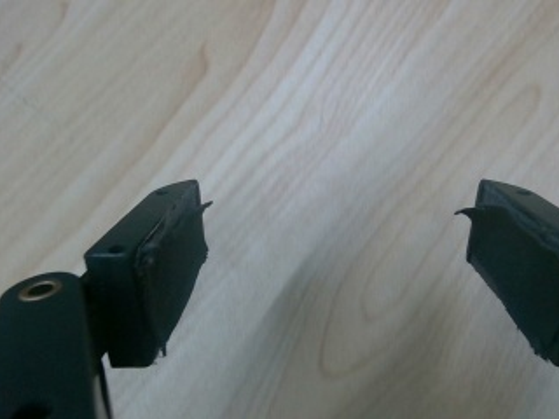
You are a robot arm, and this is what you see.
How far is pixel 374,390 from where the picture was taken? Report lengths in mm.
114
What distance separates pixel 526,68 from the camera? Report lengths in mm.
137
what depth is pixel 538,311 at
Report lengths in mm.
73
